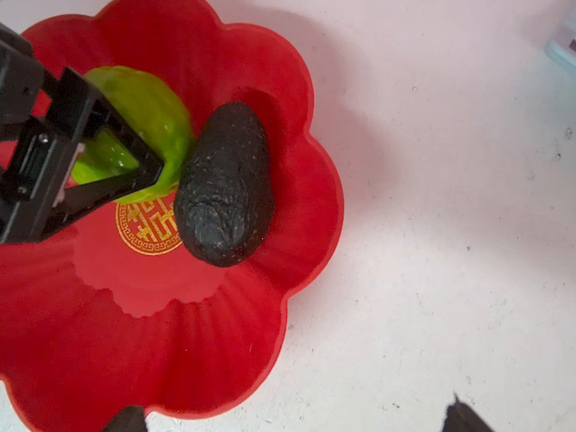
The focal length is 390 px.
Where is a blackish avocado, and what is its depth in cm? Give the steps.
Pixel: (225, 197)
Opposite edges: (206, 261), (253, 111)
Span in pixels = sqrt((253 - 206)**2 + (261 - 111)**2) = 157 px
Physical span ~ 9.1 cm
Distance = focal length * physical span / span in pixels = 390 * 9.1 / 157 = 22.6 cm
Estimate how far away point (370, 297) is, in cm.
25.3
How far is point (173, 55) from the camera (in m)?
0.277
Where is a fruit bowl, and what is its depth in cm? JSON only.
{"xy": [104, 324], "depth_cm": 25.7}
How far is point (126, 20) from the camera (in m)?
0.268
